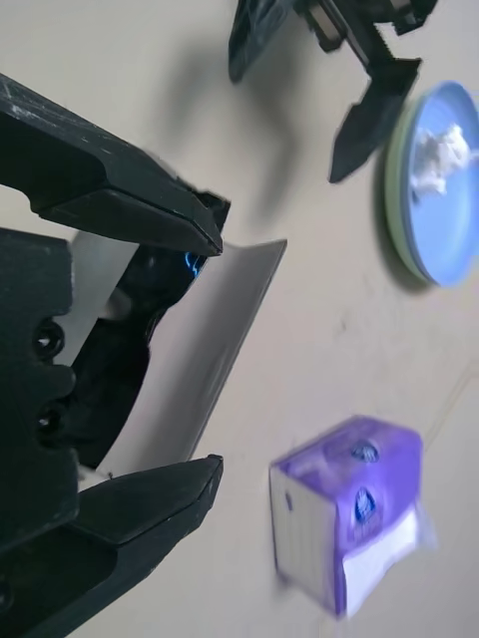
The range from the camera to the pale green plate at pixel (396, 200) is 33.5 cm.
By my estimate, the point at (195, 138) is 22.5 cm from the camera.
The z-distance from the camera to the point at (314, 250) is 30.6 cm.
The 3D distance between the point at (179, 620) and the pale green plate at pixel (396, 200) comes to 35.5 cm.
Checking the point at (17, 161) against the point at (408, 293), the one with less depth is the point at (17, 161).
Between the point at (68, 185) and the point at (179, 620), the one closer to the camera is the point at (68, 185).
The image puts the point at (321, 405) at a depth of 33.3 cm.
